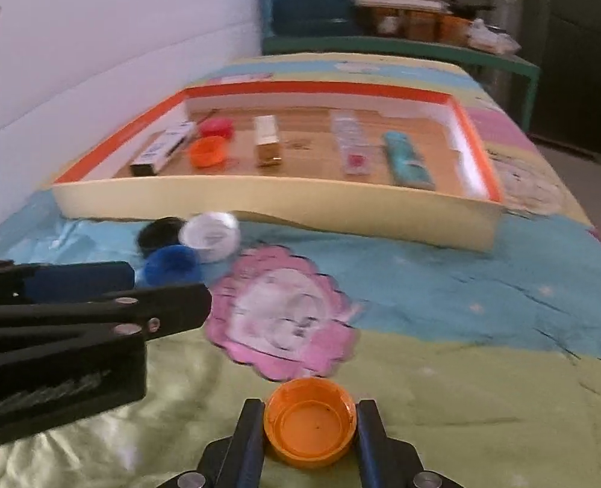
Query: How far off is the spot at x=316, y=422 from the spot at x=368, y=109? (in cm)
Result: 34.0 centimetres.
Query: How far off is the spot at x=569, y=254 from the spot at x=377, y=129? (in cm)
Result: 20.2 centimetres.
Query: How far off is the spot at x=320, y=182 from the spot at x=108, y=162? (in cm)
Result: 20.9 centimetres.
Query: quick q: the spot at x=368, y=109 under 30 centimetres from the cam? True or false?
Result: False.
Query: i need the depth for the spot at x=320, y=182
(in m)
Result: 0.190 metres.
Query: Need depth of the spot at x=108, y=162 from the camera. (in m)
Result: 0.291 metres.
